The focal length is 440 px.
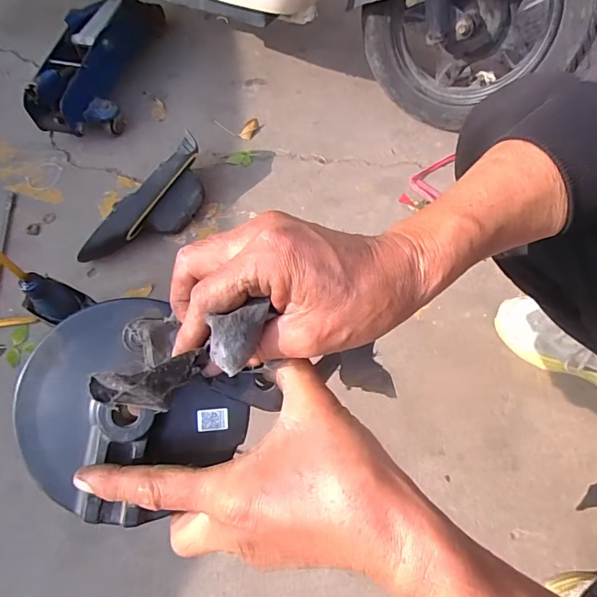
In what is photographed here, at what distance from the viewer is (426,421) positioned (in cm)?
62.5

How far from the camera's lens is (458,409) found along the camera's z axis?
0.631 m

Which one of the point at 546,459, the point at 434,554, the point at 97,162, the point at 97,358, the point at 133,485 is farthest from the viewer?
the point at 97,162

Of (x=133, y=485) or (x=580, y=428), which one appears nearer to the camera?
(x=133, y=485)

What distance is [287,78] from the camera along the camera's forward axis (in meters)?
0.941

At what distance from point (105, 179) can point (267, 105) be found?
354mm

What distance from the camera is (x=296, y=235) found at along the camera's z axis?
218mm

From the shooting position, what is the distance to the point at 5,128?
89.4cm

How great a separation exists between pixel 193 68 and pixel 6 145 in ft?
1.327

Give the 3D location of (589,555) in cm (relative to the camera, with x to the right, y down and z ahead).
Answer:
(35.6, 31.4, 53.9)

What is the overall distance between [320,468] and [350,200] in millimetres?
651

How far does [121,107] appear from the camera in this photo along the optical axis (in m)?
0.872

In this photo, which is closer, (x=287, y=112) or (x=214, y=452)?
(x=214, y=452)

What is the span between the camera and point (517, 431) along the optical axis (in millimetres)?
610

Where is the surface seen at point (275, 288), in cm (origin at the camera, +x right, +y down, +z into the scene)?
(-1.1, -0.5, 21.7)

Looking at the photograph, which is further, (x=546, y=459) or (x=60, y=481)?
(x=546, y=459)

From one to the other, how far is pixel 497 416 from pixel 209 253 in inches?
21.31

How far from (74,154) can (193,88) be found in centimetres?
27.0

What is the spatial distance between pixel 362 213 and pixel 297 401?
1.989 feet

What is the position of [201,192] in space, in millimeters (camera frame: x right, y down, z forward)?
(-168, -183, 762)

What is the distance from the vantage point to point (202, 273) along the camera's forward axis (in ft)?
0.775

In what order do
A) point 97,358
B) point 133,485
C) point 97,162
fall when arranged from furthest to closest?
point 97,162
point 97,358
point 133,485

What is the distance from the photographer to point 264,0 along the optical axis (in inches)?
27.66
